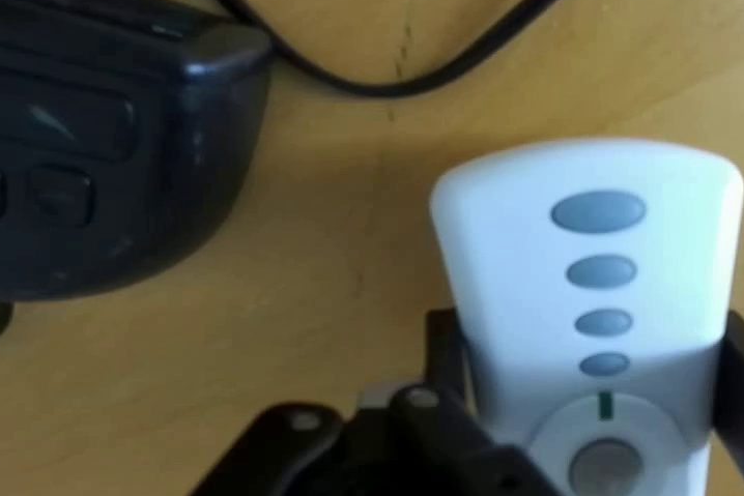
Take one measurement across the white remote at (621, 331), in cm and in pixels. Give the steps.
Physical size ≈ 5.3 cm
Opposite edges: (458, 311), (718, 344)
Size in the image = sqrt((718 - 458)^2 + (344 - 311)^2) = 262 px
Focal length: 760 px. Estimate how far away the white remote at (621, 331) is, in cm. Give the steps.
Depth = focal length * physical size / size in the image = 760 * 5.3 / 262 = 15.4 cm
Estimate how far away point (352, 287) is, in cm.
18.9
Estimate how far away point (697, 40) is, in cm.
17.5
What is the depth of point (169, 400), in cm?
19.6
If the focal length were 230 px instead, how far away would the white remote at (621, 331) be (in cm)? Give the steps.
Depth = focal length * physical size / size in the image = 230 * 5.3 / 262 = 4.7 cm
